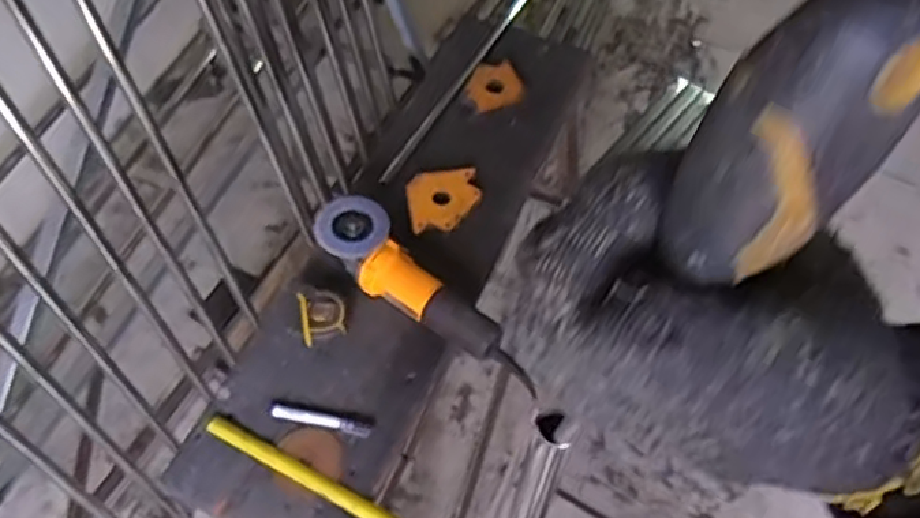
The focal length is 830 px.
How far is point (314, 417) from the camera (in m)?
1.037
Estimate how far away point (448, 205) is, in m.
1.224
